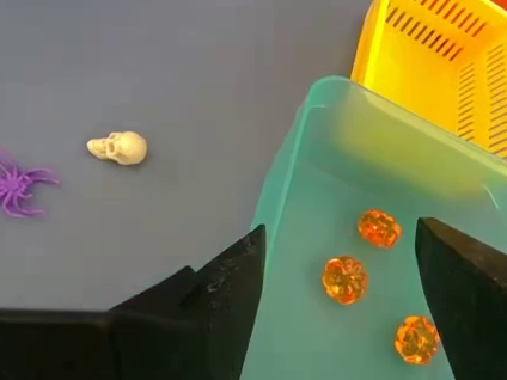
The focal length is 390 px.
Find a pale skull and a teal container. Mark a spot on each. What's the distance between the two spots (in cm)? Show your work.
Pale skull: at (116, 146), depth ≈ 17.4 cm
Teal container: at (390, 247), depth ≈ 22.5 cm
Difference in the image plane ≈ 14.7 cm
Depth difference = 22.5 - 17.4 = 5.1 cm
Straight-line distance = √(difference in the image plane² + depth difference²) = √(14.7² + 5.1²) = 15.6 cm
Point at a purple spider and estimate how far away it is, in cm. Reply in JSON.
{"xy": [12, 183], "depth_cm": 15.8}
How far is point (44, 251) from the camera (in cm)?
15.6
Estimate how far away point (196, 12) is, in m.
0.24
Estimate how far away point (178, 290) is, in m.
0.07
